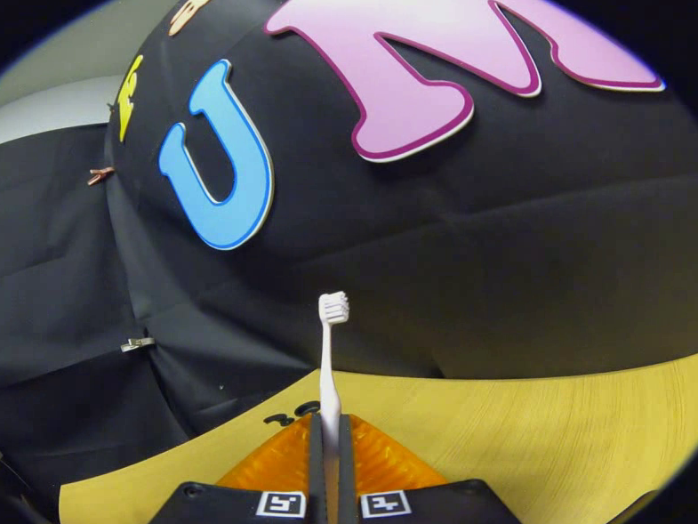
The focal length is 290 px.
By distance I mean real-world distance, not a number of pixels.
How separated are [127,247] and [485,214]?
1.010 metres

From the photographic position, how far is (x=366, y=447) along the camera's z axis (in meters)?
0.094

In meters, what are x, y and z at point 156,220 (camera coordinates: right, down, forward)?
(-0.481, -0.135, 0.600)

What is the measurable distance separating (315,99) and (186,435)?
1.141 meters

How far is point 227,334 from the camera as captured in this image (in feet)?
2.030

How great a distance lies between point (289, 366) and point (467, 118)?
0.585 meters

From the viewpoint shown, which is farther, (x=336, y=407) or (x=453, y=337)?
(x=453, y=337)

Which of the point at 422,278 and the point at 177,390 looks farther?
the point at 177,390

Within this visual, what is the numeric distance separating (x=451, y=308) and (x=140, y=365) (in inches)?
39.77

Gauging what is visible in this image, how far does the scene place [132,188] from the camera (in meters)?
0.631

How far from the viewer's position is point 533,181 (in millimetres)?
193

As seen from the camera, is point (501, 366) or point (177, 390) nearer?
point (501, 366)

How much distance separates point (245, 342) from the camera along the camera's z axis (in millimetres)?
596

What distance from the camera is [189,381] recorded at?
0.712 meters

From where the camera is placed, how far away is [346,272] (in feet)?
1.194

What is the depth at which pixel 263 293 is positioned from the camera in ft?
1.594

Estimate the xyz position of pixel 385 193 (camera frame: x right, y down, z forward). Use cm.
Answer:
(3.8, -7.9, 28.1)

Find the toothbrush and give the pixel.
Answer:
(328, 363)
